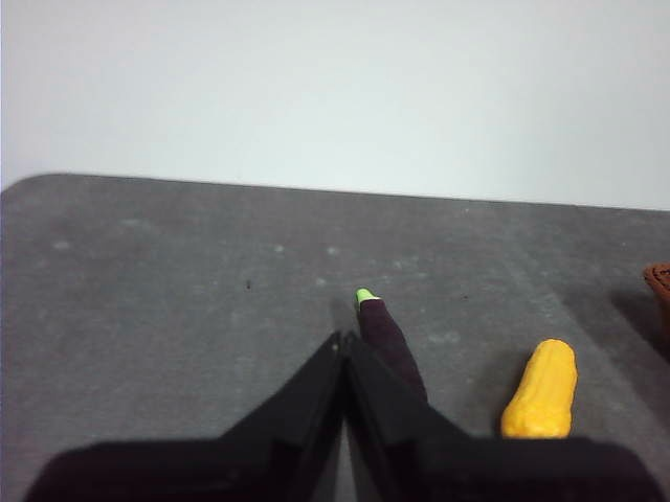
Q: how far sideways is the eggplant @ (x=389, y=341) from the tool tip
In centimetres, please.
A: right by 3.8
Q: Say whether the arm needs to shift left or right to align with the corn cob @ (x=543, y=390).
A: right
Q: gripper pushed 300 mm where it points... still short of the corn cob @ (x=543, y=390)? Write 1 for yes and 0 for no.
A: 0
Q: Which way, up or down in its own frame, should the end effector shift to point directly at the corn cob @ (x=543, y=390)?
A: down
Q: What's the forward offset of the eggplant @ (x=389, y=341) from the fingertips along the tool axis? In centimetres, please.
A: 22.3
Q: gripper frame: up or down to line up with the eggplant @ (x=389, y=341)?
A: down
